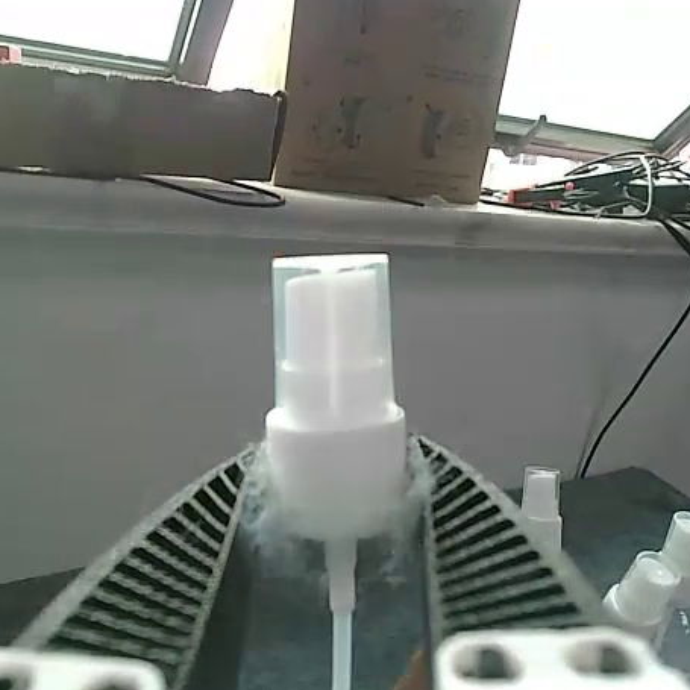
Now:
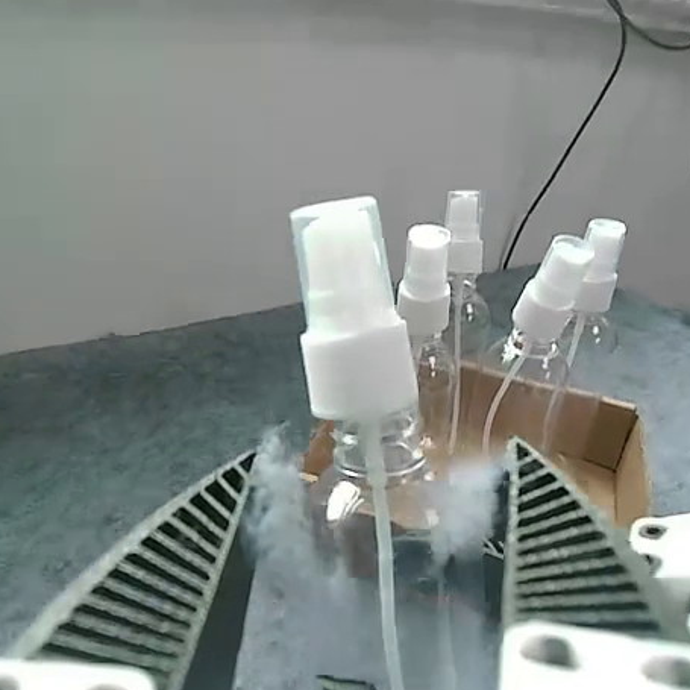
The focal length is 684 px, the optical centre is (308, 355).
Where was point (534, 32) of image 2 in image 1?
[608, 275]
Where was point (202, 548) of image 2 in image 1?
on the gripper
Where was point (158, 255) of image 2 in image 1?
hidden
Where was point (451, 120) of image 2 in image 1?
[528, 354]
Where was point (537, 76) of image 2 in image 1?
[612, 313]
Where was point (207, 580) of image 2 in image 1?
on the gripper
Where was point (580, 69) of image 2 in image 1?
[654, 304]
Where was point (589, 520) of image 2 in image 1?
on the gripper
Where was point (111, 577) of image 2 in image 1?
on the gripper
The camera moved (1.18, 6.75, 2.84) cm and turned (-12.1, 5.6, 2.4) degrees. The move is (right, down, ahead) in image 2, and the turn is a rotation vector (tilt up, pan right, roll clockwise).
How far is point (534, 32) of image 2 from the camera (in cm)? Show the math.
Same point in image 1: (608, 275)
Lens distortion: small
With the camera's turn undone = (608, 275) rotated by (12.1, -5.6, -2.4) degrees = (537, 117)
Shift in y = 117 - 32 = 85 px
Pixels from centre = 117 - 355 = -238 px
Depth = (focal length × move down - pixels from centre × move ahead) / shift = (684 × 6.75 - (-238) × 2.84) / 85 = (4617 - (-675.92)) / 85 = 5292.92 / 85 = 62.3 cm
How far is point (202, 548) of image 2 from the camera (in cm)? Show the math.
Same point in image 1: it moves with the camera, so can't triangulate
Estimated depth ≈ 10.5 cm
